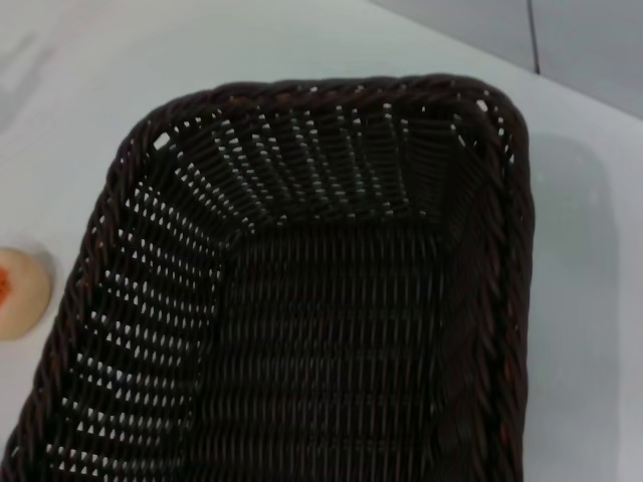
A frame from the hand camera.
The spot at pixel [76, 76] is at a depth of 52 cm.
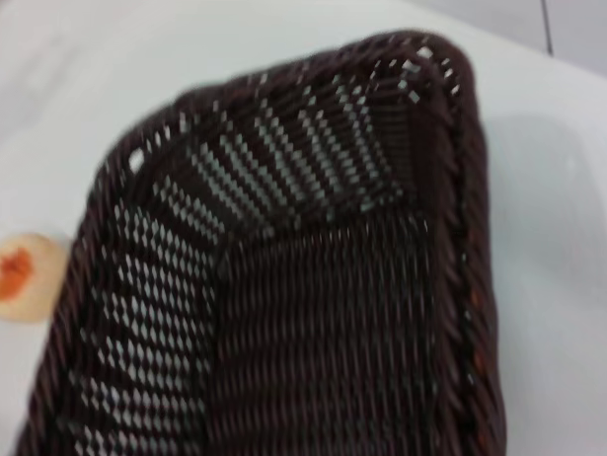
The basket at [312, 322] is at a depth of 30 cm.
